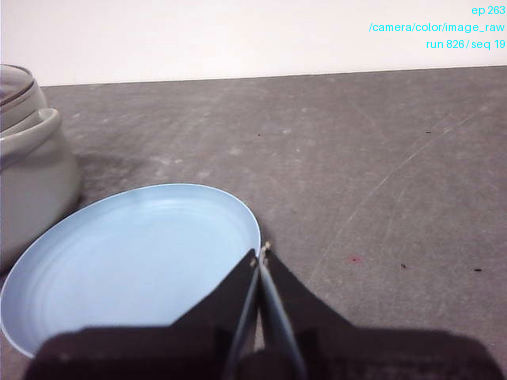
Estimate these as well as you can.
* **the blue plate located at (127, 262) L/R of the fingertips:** Left
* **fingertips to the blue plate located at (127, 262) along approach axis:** 153 mm
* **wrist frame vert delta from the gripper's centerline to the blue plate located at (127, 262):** 101 mm down
